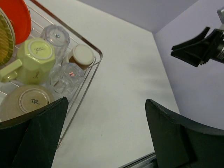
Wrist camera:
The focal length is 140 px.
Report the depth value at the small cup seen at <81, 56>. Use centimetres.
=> 37.3 cm.
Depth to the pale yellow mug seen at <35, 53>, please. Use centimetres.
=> 27.5 cm.
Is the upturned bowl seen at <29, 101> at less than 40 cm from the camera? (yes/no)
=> Yes.
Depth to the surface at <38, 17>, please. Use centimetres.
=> 46.8 cm.
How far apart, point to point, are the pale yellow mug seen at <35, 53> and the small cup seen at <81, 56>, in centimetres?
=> 12.3 cm.
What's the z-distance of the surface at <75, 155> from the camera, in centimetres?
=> 38.0 cm.
